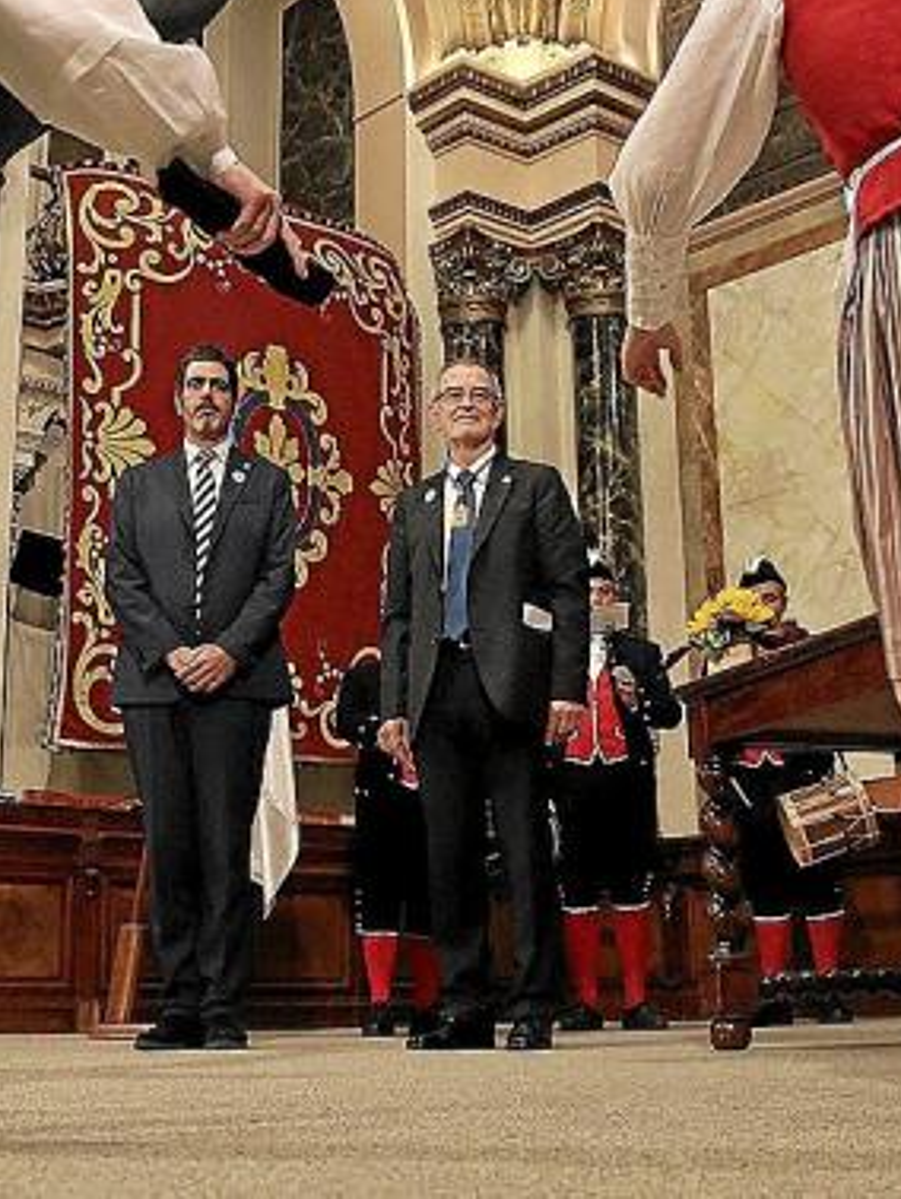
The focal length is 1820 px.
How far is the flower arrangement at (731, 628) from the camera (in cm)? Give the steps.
Edges: (757, 591), (693, 658)
True size ≈ 30.7 cm
Apparent size = √((757 - 693)² + (658 - 591)²) = 93 px
Distance = focal length × true size / apparent size = 1820 × 30.7 / 93 = 600.8 cm
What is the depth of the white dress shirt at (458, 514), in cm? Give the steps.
Edges: (495, 447), (444, 575)
True size ≈ 31.4 cm
Apparent size = √((495 - 444)² + (575 - 447)²) = 138 px
Distance = focal length × true size / apparent size = 1820 × 31.4 / 138 = 414.1 cm
